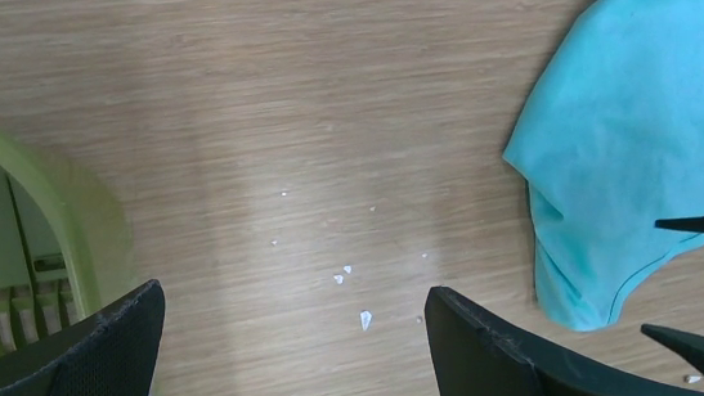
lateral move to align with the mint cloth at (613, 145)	Right: 25.1 centimeters
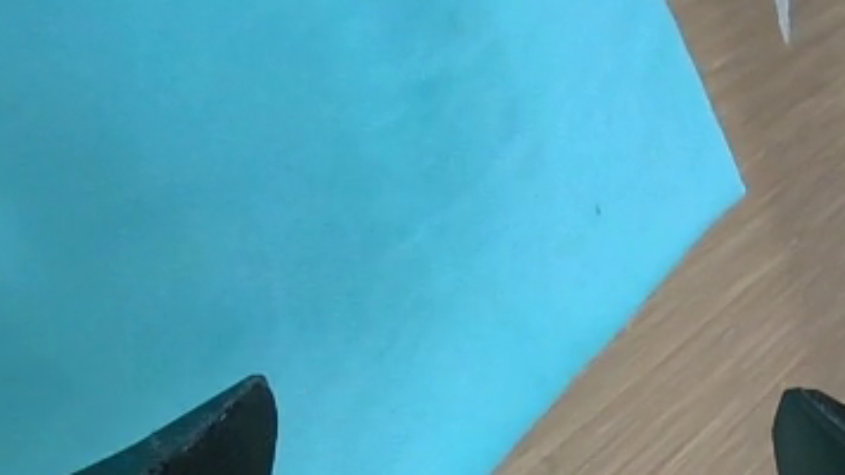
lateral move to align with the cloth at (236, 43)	Left: 6.2 centimeters
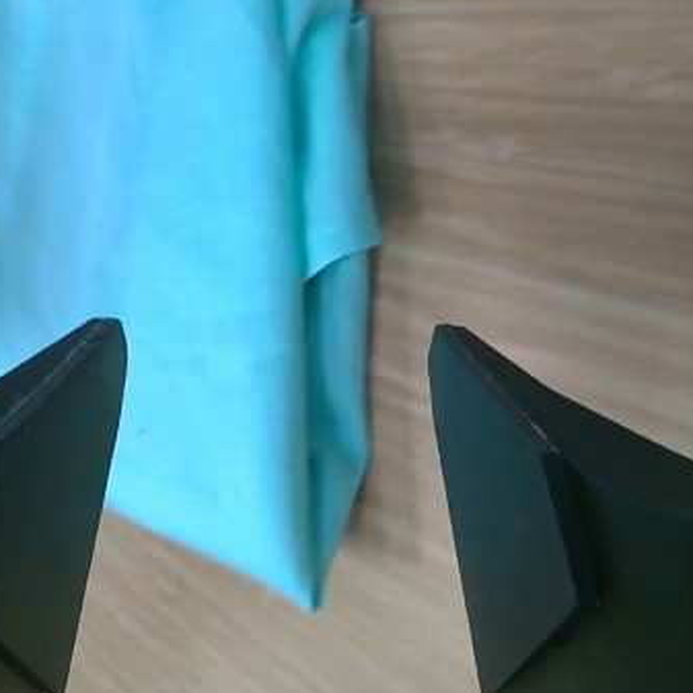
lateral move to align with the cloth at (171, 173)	Left: 3.3 centimeters
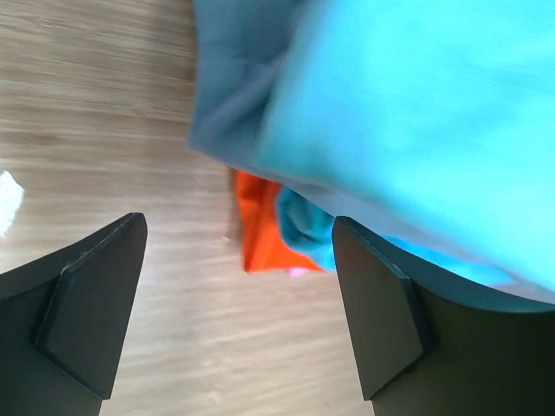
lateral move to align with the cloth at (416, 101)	Right: 5.6 centimeters
